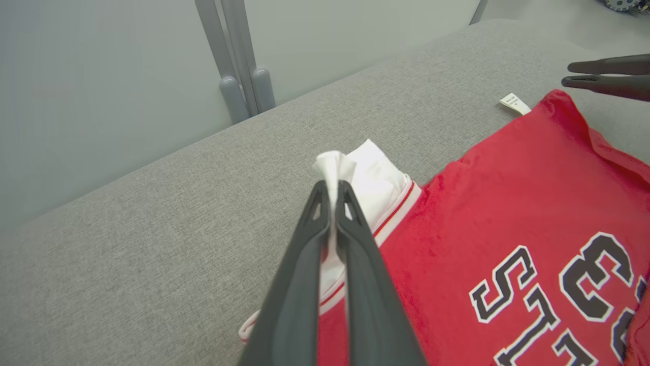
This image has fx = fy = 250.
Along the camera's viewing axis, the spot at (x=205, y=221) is 20.2cm out.
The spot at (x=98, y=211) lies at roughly 21.1cm from the camera.
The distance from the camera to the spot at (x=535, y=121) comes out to 28.6cm.
